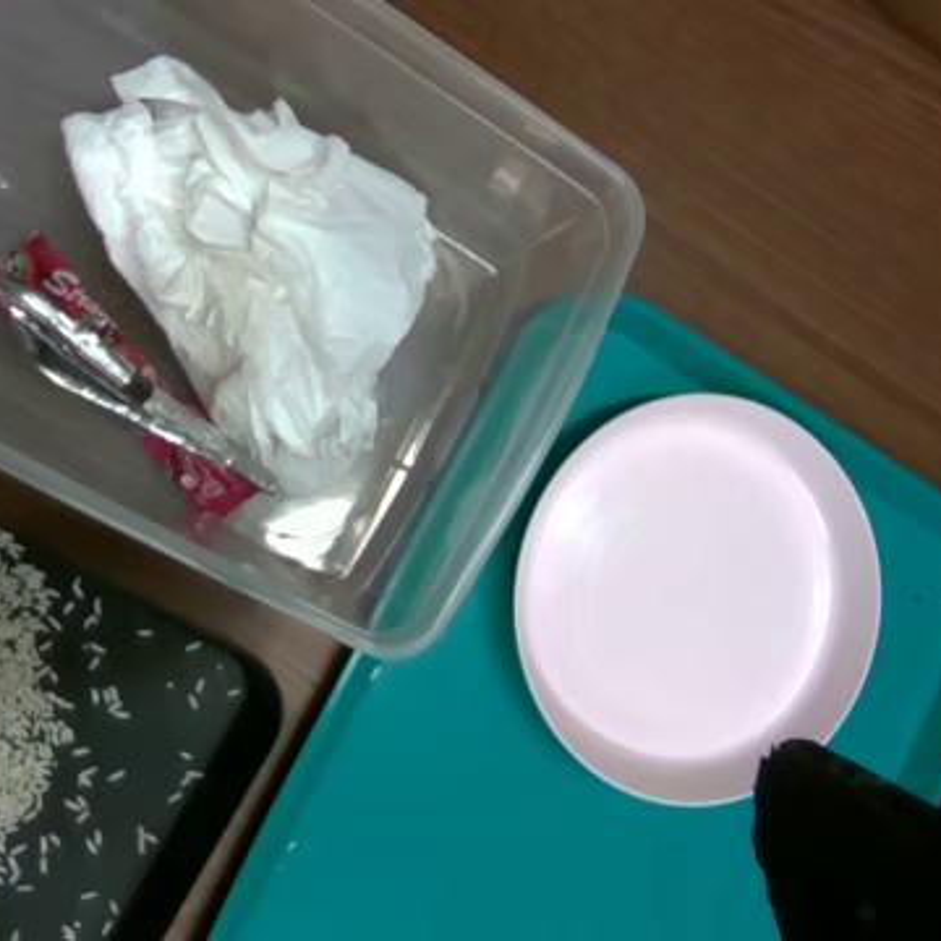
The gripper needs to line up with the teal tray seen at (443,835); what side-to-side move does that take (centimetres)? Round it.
4 centimetres right

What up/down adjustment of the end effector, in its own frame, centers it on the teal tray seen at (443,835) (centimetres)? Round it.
24 centimetres down

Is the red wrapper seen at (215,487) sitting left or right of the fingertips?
left

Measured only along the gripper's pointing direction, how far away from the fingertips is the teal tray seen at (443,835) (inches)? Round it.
8 inches

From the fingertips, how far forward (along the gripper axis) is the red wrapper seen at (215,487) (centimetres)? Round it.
23 centimetres

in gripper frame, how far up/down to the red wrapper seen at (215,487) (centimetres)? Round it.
8 centimetres down

